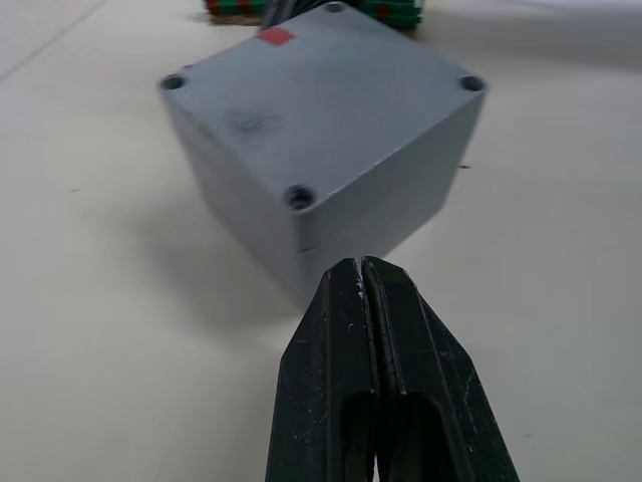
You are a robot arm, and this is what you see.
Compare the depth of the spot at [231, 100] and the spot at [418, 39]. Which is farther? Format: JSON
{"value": "spot at [418, 39]"}

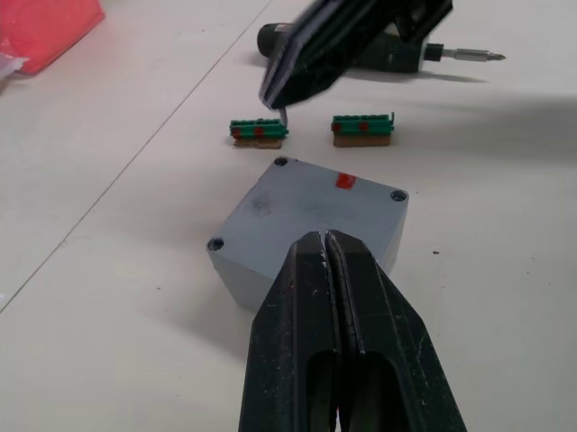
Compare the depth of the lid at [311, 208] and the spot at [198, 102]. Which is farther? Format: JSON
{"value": "spot at [198, 102]"}

